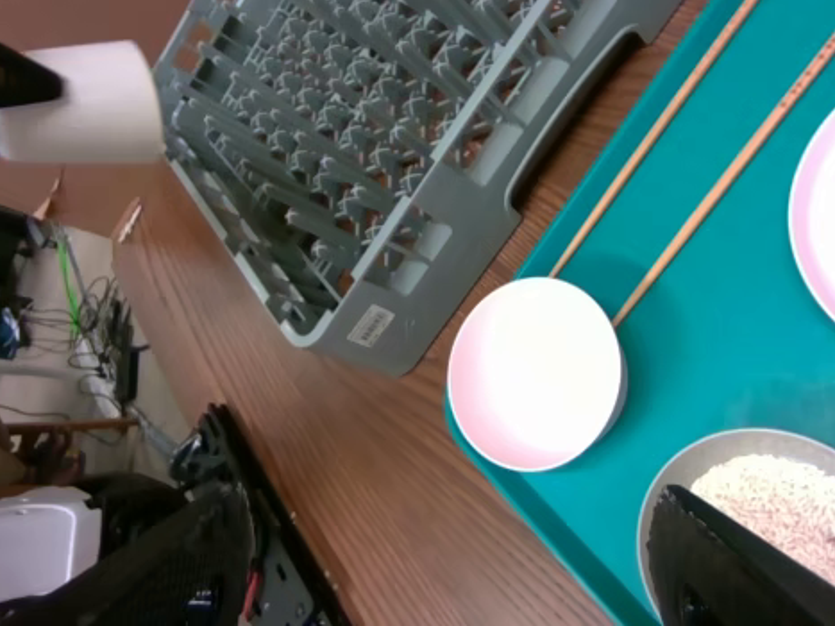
- forward gripper travel left to the smaller pink dish at (537, 367): 27 centimetres.
- the smaller pink dish at (537, 367) left or right of hand: Right.
